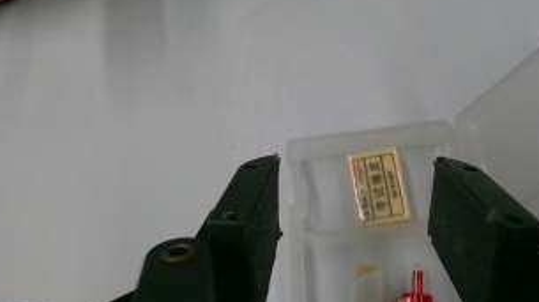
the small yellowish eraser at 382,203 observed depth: 6 inches
